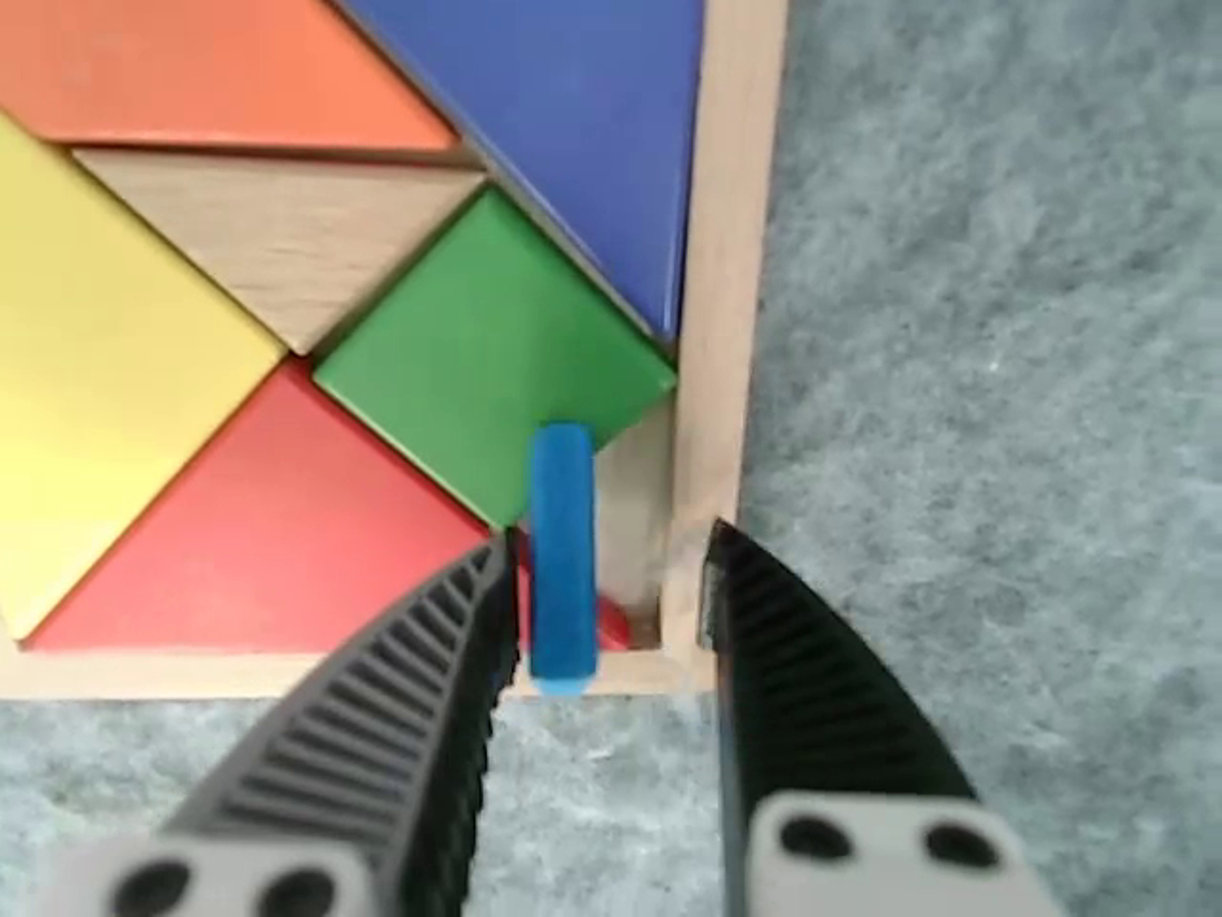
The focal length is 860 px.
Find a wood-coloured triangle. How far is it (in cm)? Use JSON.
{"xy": [287, 230], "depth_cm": 10.9}
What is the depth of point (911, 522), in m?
0.140
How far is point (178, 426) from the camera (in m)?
0.117
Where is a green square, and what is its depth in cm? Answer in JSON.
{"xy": [487, 354], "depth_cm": 11.5}
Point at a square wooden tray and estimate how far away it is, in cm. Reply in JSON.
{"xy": [737, 287], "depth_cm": 11.4}
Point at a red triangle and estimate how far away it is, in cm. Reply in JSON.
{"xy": [268, 526], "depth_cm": 12.5}
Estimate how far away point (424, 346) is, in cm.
11.4
